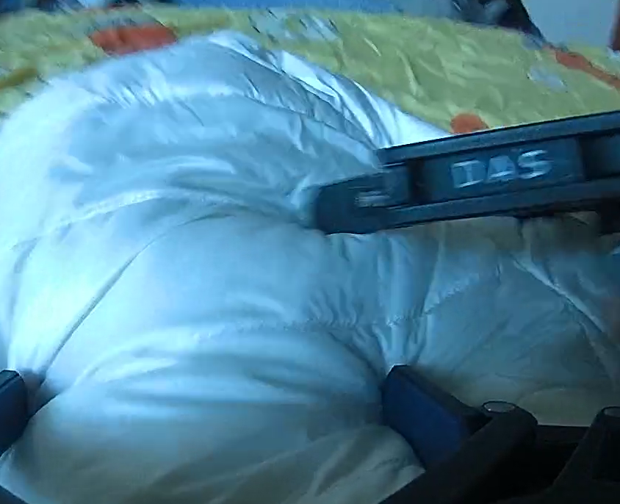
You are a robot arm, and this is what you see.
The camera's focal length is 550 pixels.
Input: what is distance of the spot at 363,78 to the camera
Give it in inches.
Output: I'd estimate 18.1 in.
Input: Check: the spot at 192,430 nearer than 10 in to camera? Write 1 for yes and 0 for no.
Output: 1
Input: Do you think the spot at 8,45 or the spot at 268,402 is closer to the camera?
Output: Closer: the spot at 268,402
